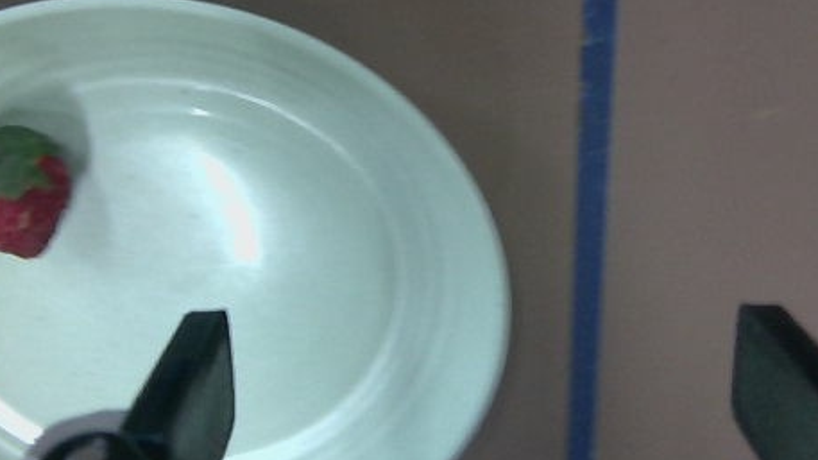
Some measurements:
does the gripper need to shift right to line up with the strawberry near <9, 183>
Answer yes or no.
No
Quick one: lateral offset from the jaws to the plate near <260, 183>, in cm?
Estimate: 5.8cm left.
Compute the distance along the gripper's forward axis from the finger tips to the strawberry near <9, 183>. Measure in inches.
1.9in.
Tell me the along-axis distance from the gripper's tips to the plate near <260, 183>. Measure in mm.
78mm ahead.
